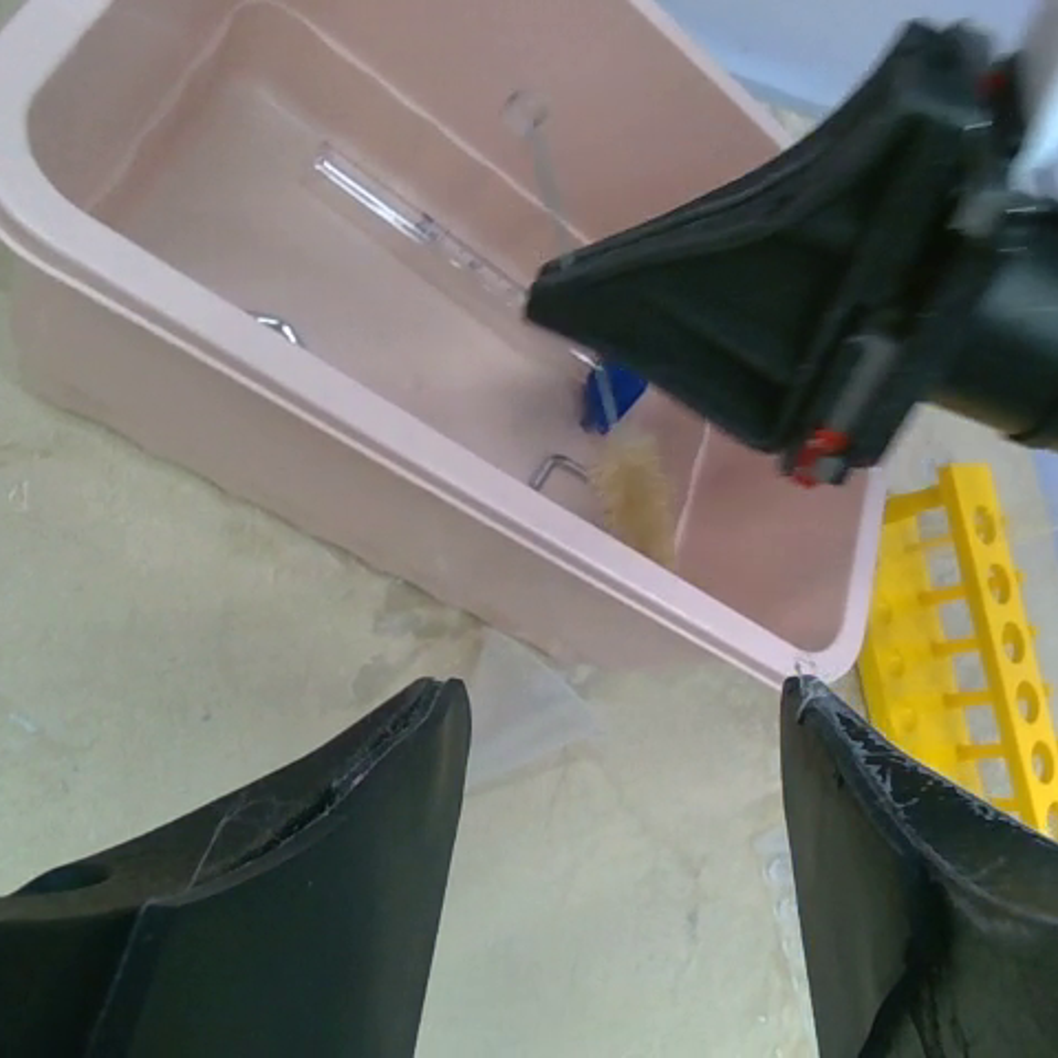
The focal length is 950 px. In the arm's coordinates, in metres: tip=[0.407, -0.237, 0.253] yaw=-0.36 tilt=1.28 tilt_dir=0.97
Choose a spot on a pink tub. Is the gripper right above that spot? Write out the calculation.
Pink tub: pixel (199, 142)
Where the gripper would land: (208, 803)
Error right in the picture ≈ -0.049 m
Error up in the picture ≈ 0.242 m
Picture right, in the arm's axes = (cos(yaw), sin(yaw)) = (cos(-0.36), sin(-0.36)) = (0.936, -0.352)
Picture up, in the arm's axes = (-sin(yaw), cos(yaw)) = (0.352, 0.936)
Move = error right × picture right + error up × picture up = -0.049 × (0.936, -0.352) + 0.242 × (0.352, 0.936) = (0.039, 0.244) m
Target = tip + move = (0.407, -0.237) + (0.039, 0.244) = (0.446, 0.007) m
Distance to move = √(0.039² + 0.244²) = 0.247 m
Lined up (within 0.02 m)? 0.247 ≥ 0.02, so no
